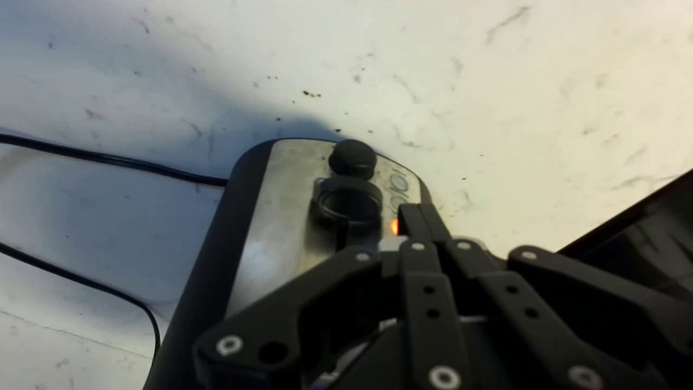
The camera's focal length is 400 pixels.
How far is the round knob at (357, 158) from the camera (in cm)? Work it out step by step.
Real size ≈ 2.7 cm
Endpoints: (331, 154), (376, 162)
Size in pixels = √((376 - 331)² + (162 - 154)²) = 46 px
Distance = focal length × real size / size in pixels = 400 × 2.7 / 46 = 23.5 cm
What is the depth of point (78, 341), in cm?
46.9
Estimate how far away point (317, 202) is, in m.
0.21
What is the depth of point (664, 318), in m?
0.09
